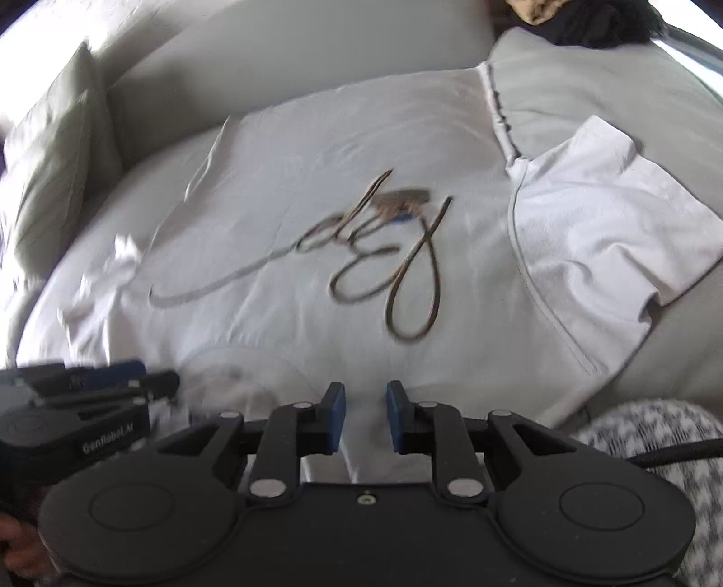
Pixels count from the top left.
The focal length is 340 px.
<question>Range to the T-shirt near (316, 157)?</question>
<answer>About 13.9 inches.</answer>
